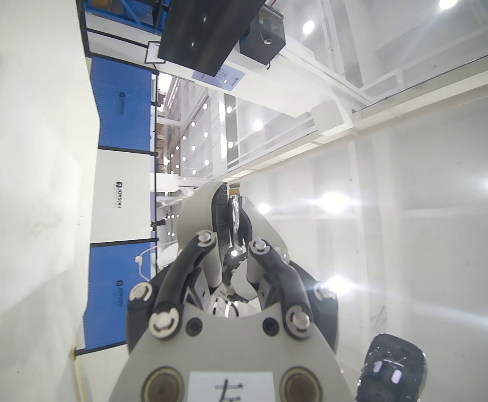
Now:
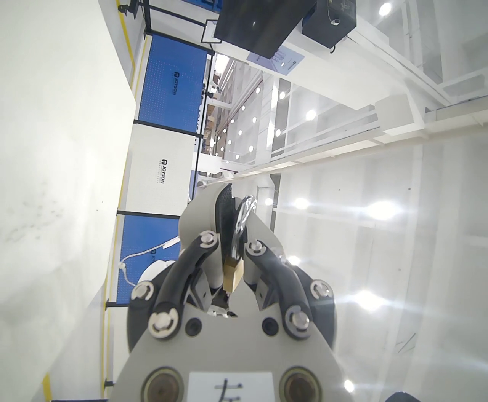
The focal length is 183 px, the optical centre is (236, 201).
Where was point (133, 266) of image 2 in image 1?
[100, 303]
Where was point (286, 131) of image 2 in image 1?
[237, 143]
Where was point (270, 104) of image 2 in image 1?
[219, 118]
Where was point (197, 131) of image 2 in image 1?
[151, 150]
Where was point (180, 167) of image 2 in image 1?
[137, 189]
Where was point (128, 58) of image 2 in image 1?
hidden
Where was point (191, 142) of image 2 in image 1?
[146, 162]
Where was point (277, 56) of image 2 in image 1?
[220, 73]
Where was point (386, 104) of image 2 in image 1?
[320, 110]
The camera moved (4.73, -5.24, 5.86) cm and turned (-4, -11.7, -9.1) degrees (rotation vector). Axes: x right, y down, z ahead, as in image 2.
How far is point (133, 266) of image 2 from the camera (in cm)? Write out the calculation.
Match in image 1: (100, 303)
Lens distortion: too large to triangulate
Estimated depth ~ 308.4 cm
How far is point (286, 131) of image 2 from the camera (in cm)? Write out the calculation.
Match in image 1: (237, 143)
Lens distortion: small
With the camera's turn undone = (237, 143) rotated by (4, 11.7, 9.1) degrees = (286, 131)
Shift in x = 286 - 286 = 0 px, too small to triangulate
Estimated depth ~ 920.6 cm
